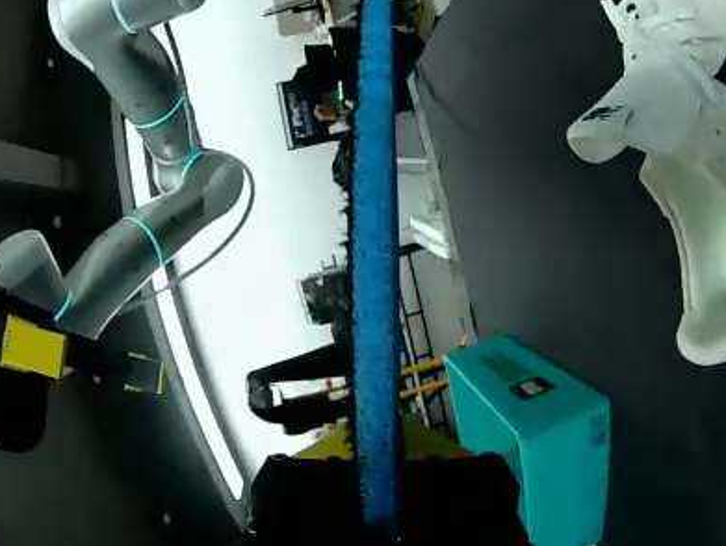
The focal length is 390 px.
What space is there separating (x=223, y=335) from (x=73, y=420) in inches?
60.21

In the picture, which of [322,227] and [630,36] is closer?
[630,36]

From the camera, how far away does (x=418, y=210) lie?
3.244 m

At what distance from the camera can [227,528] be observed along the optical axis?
10.183ft

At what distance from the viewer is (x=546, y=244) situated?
0.525 metres

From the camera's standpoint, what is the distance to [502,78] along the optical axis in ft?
1.670

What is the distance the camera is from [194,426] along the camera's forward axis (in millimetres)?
2852

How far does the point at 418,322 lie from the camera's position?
329.2 cm

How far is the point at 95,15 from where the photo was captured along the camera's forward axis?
269mm

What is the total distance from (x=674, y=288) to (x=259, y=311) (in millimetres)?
3180

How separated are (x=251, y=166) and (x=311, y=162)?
49.8 cm

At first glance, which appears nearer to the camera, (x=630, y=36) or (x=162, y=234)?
(x=630, y=36)

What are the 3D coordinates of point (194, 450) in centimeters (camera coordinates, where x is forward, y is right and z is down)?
(296.0, -149.5, 154.3)

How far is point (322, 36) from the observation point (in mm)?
2775

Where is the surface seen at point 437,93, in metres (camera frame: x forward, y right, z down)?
(0.801, 0.162, -0.400)

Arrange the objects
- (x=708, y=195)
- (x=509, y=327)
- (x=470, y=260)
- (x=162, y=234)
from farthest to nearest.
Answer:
1. (x=470, y=260)
2. (x=509, y=327)
3. (x=162, y=234)
4. (x=708, y=195)

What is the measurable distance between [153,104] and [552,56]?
0.511 m

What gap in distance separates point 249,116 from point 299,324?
180.7 cm

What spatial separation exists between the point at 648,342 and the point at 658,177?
24.5 cm

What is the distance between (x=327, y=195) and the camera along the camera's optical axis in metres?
3.154

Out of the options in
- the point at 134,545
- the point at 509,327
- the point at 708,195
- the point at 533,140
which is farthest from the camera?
the point at 134,545

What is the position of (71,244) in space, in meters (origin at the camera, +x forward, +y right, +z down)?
(2.629, -2.459, -0.229)
